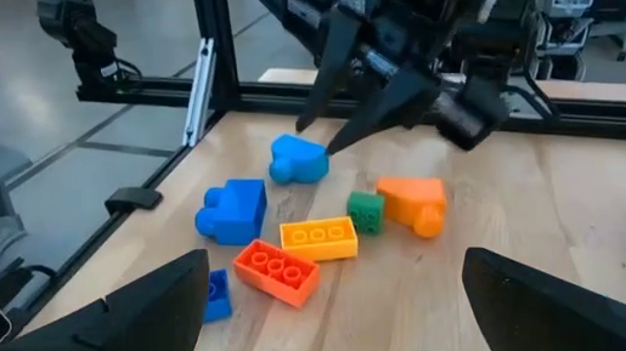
Operator: If the gripper ignored the item closer to the image's top edge, which of the orange brick at [277, 271] or the blue brick at [236, 210] would it pick?
(1) the orange brick
(2) the blue brick
Robot: 1
Operator: If you read the image row by row starting at the top edge, which of the orange brick at [277, 271] or the blue brick at [236, 210] comes up first?
(1) the blue brick
(2) the orange brick
Robot: 1
